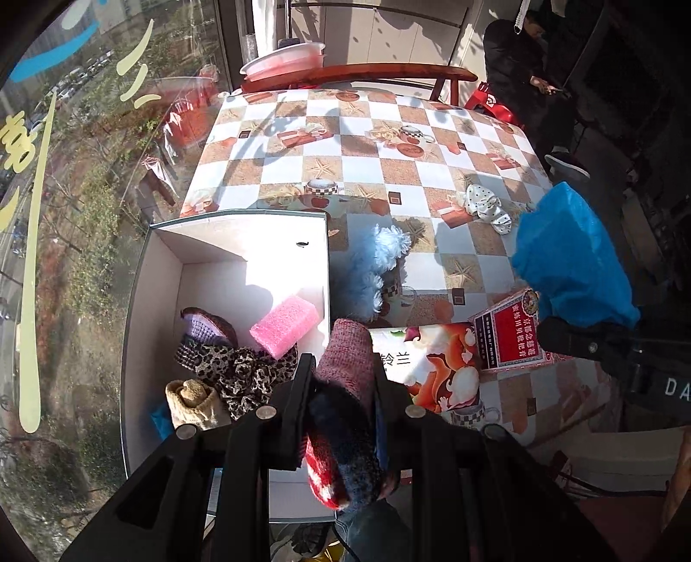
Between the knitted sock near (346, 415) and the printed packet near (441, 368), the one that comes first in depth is the knitted sock.
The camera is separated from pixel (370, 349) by 11 cm.
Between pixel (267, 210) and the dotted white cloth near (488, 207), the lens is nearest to pixel (267, 210).
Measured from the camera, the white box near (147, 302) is 24 cm away.
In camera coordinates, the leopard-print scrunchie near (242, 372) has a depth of 24 cm.
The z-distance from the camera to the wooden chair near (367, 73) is 71 cm.
